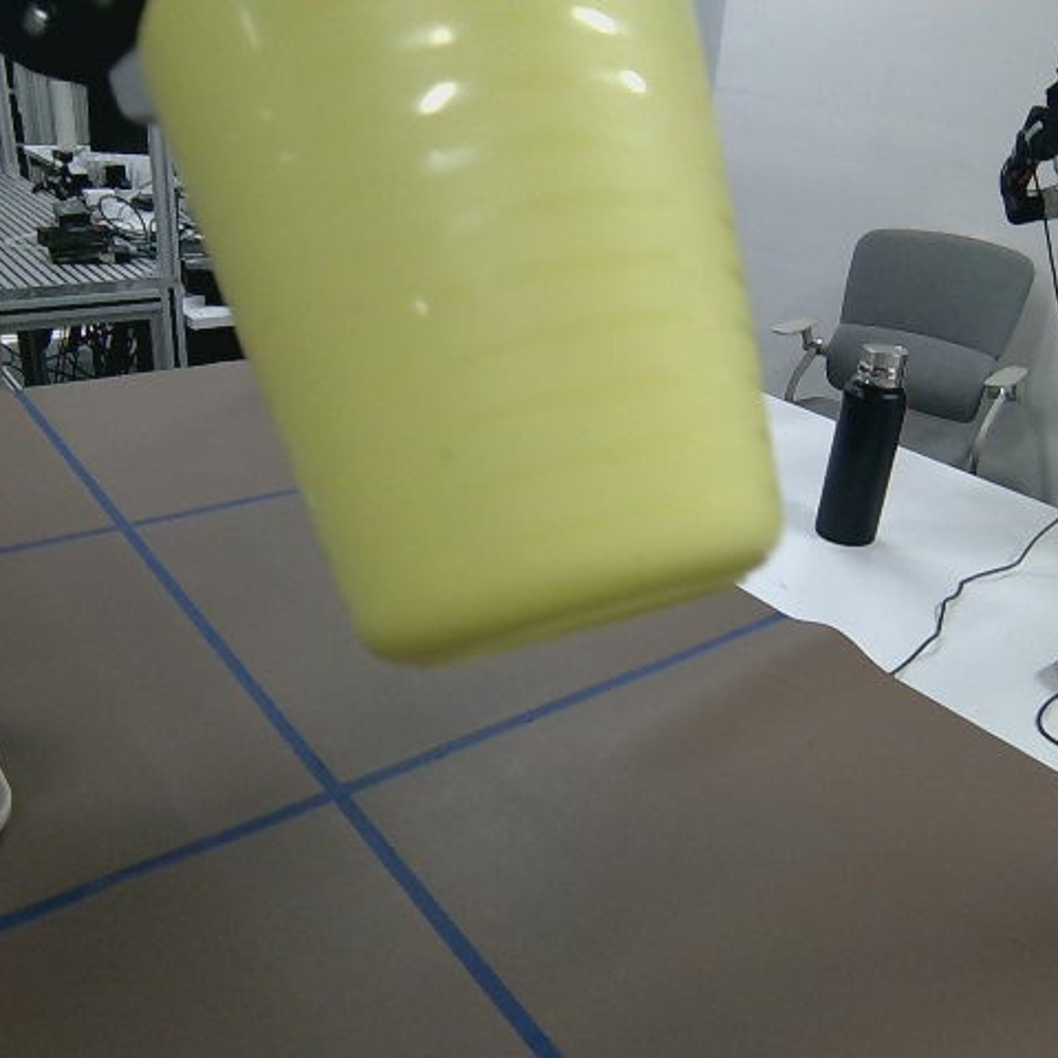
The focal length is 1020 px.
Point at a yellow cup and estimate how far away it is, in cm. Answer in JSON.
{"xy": [463, 210], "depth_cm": 14.0}
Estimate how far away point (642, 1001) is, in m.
0.48
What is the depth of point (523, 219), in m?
0.14
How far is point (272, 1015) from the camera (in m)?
0.46
